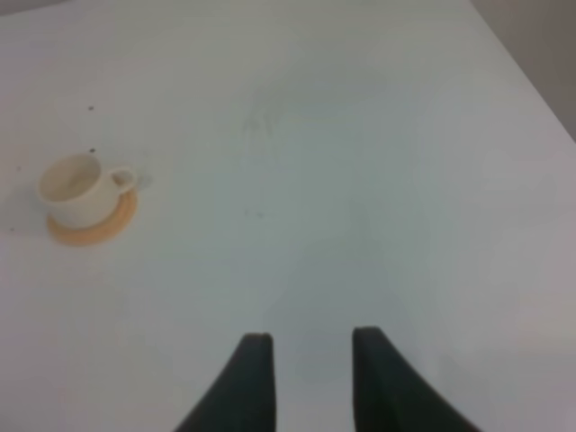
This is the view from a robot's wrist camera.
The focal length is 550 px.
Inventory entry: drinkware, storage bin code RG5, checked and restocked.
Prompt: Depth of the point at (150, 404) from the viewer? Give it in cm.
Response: 37.6

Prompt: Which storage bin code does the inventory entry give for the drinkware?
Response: The storage bin code is RG5.

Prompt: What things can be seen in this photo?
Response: A cream cup, a round tan coaster, a pale tabletop and dark gripper fingers.

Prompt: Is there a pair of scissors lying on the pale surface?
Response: No, there are no scissors on it.

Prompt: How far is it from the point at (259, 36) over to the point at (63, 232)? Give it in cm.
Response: 32.5

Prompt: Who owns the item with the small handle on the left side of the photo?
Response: Can't tell from the photo.

